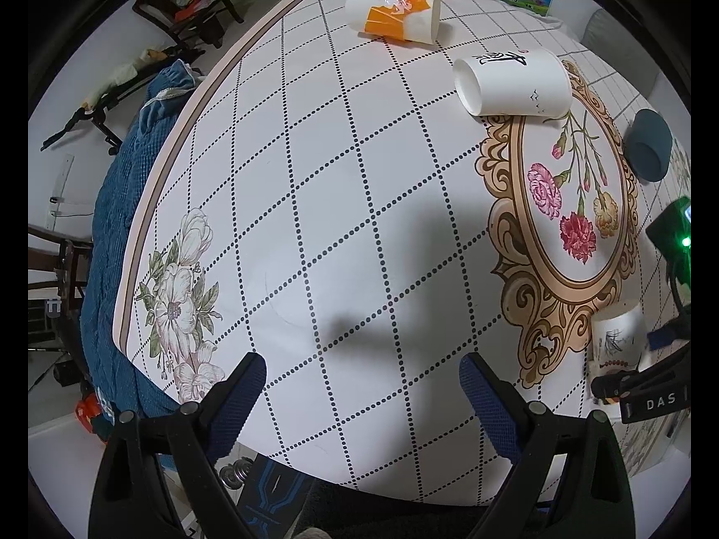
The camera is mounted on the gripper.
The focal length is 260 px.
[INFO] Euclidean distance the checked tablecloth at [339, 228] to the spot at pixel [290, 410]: 151 millimetres
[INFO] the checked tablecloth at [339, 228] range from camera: 183 millimetres
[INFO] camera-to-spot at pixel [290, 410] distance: 185 millimetres
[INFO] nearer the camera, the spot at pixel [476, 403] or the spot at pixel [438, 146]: the spot at pixel [476, 403]
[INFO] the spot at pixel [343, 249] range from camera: 182 millimetres
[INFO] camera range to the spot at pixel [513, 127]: 167 millimetres
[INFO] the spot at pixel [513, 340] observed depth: 167 millimetres
